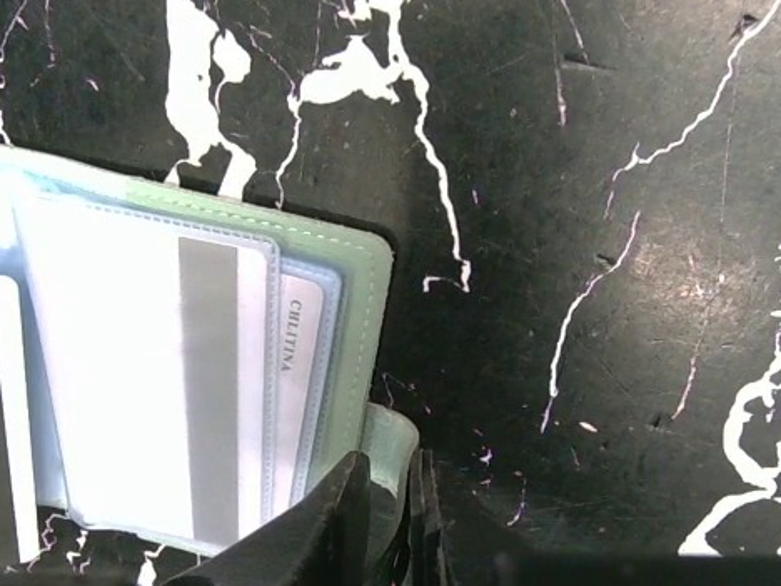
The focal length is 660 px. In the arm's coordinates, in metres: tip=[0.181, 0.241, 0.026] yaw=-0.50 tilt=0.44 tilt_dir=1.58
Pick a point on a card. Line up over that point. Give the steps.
Card: pixel (154, 308)
Going straight down, the gripper lands at: (398, 441)
Gap right in the image ≈ -0.053 m
Gap up in the image ≈ 0.033 m
Image right, in the arm's axes = (cos(yaw), sin(yaw)) = (cos(-0.50), sin(-0.50)) = (0.878, -0.479)
Image up, in the arm's axes = (-sin(yaw), cos(yaw)) = (0.479, 0.878)
Move = gap right × image right + gap up × image up = -0.053 × (0.878, -0.479) + 0.033 × (0.479, 0.878) = (-0.031, 0.054) m
New position = tip + move = (0.181, 0.241) + (-0.031, 0.054) = (0.150, 0.295) m
Distance to move = √((-0.031)² + 0.054²) = 0.062 m
Lined up before moving (within 0.02 m)? 0.062 ≥ 0.02, so no
